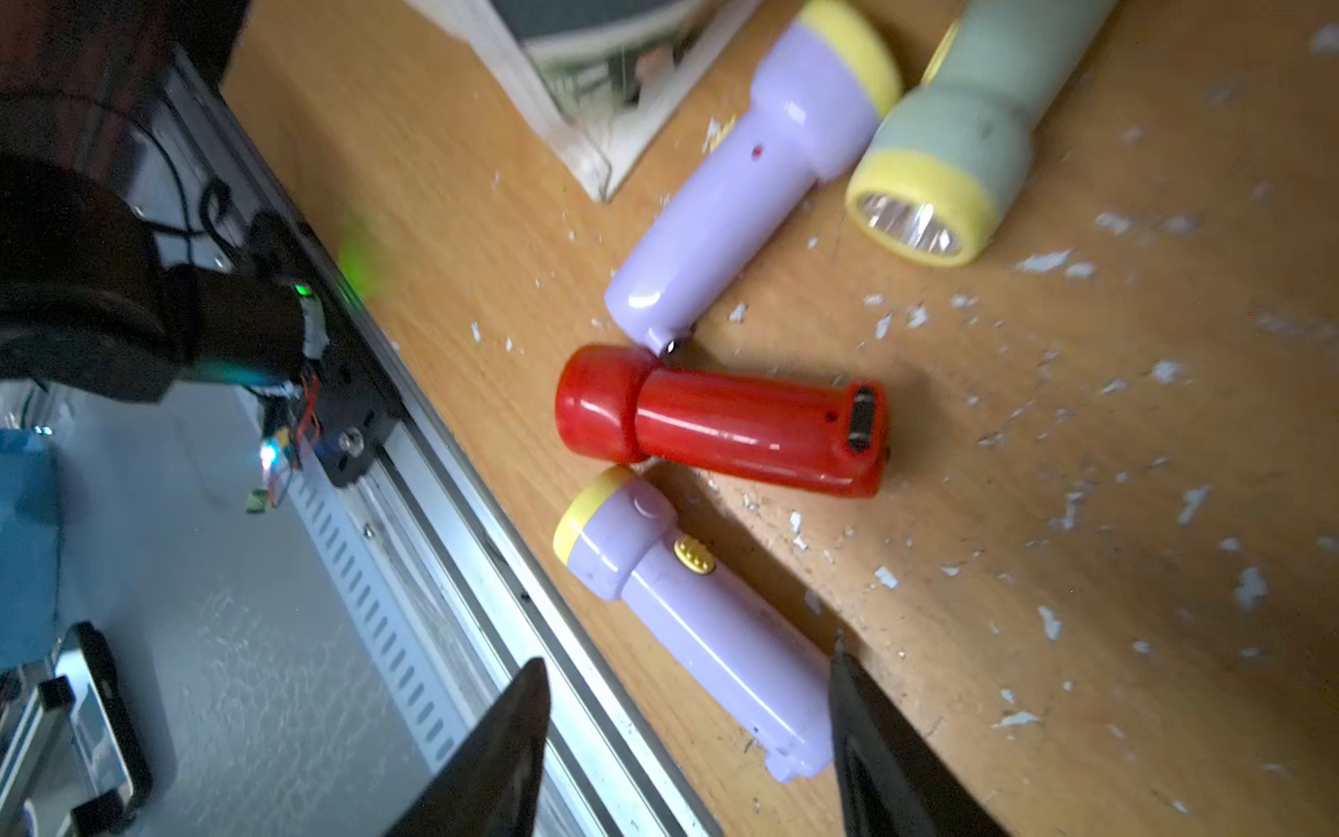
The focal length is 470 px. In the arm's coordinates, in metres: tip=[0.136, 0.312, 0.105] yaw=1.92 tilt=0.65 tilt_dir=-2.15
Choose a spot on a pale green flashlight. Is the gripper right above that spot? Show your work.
Pale green flashlight: pixel (936, 181)
Going straight down, the gripper lands at: (787, 566)
Error right in the image ≈ 0.049 m
Error up in the image ≈ 0.113 m
Image right, in the arm's axes = (cos(yaw), sin(yaw)) = (cos(1.92), sin(1.92)) = (-0.342, 0.940)
Image up, in the arm's axes = (-sin(yaw), cos(yaw)) = (-0.940, -0.342)
Move = error right * image right + error up * image up = 0.049 * (-0.342, 0.940) + 0.113 * (-0.940, -0.342) = (-0.123, 0.007) m
Target = tip + move = (0.136, 0.312) + (-0.123, 0.007) = (0.013, 0.319) m
Length of the move = sqrt((-0.123)^2 + 0.007^2) = 0.123 m
Lined up (within 0.02 m)? 0.123 >= 0.02, so no
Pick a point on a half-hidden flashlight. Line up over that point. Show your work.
Half-hidden flashlight: pixel (755, 664)
Going straight down, the gripper lands at: (787, 566)
Error right in the image ≈ -0.004 m
Error up in the image ≈ -0.024 m
Image right, in the arm's axes = (cos(yaw), sin(yaw)) = (cos(1.92), sin(1.92)) = (-0.342, 0.940)
Image up, in the arm's axes = (-sin(yaw), cos(yaw)) = (-0.940, -0.342)
Move = error right * image right + error up * image up = -0.004 * (-0.342, 0.940) + (-0.024) * (-0.940, -0.342) = (0.024, 0.004) m
Target = tip + move = (0.136, 0.312) + (0.024, 0.004) = (0.160, 0.316) m
Length of the move = sqrt(0.024^2 + 0.004^2) = 0.024 m
Lined up before moving (within 0.02 m)? 0.024 >= 0.02, so no
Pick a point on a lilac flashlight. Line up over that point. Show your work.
Lilac flashlight: pixel (825, 82)
Going straight down, the gripper lands at: (787, 566)
Error right in the image ≈ 0.019 m
Error up in the image ≈ 0.151 m
Image right, in the arm's axes = (cos(yaw), sin(yaw)) = (cos(1.92), sin(1.92)) = (-0.342, 0.940)
Image up, in the arm's axes = (-sin(yaw), cos(yaw)) = (-0.940, -0.342)
Move = error right * image right + error up * image up = 0.019 * (-0.342, 0.940) + 0.151 * (-0.940, -0.342) = (-0.148, -0.034) m
Target = tip + move = (0.136, 0.312) + (-0.148, -0.034) = (-0.012, 0.278) m
Length of the move = sqrt((-0.148)^2 + (-0.034)^2) = 0.152 m
Lined up before moving (within 0.02 m)? 0.152 >= 0.02, so no
